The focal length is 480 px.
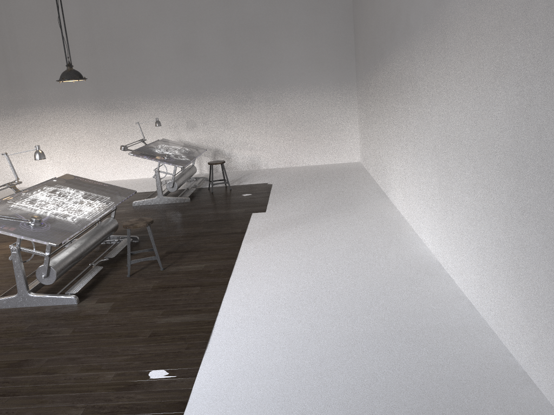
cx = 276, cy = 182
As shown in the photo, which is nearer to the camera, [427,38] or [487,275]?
[487,275]

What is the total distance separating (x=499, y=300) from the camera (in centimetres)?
319

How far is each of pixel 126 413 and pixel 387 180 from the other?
5211 millimetres

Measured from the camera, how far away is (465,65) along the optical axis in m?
3.50

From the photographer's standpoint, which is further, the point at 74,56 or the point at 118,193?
the point at 74,56

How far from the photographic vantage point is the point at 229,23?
32.5 feet

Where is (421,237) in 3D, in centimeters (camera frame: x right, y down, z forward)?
(159, 60, 525)

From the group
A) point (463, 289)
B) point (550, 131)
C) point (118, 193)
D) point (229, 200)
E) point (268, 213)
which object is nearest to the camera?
point (550, 131)

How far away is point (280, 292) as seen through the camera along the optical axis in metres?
4.25

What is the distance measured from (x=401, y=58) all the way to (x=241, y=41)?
16.7 ft

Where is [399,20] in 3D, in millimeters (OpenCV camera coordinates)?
(1422, -1884, 5559)

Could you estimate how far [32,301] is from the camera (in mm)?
4367

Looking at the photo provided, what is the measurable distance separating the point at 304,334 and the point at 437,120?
7.32 feet

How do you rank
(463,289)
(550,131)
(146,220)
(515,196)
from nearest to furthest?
(550,131)
(515,196)
(463,289)
(146,220)

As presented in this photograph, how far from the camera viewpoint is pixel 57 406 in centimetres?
291

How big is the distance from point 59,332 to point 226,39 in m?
7.44

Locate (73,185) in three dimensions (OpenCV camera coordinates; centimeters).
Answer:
(-242, 3, 571)

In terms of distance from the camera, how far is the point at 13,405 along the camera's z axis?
2.96m

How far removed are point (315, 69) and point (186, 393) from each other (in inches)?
318

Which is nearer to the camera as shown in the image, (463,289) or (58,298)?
(463,289)

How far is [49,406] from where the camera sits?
2920 mm

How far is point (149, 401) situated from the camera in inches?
114

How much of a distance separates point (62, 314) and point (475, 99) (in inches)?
149
